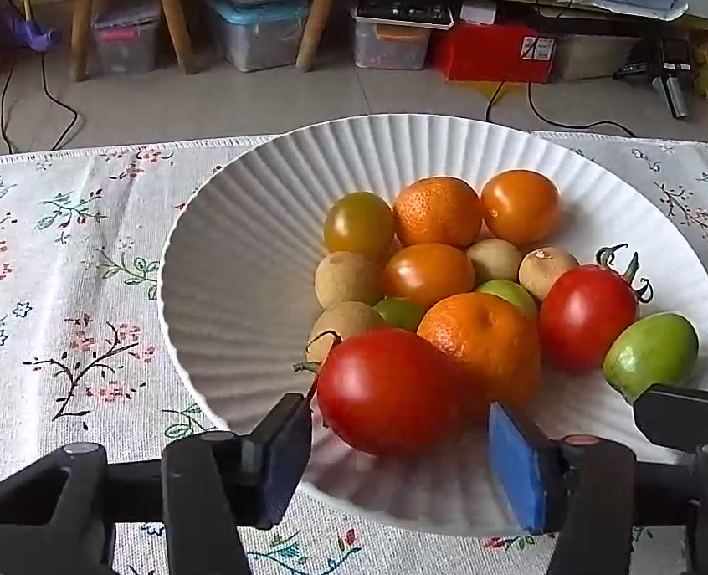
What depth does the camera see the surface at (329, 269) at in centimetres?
22.9
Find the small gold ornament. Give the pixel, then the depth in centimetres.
No small gold ornament visible.
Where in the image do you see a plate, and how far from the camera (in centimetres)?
(252, 231), 24.6 centimetres
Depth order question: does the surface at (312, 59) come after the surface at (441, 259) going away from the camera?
Yep.
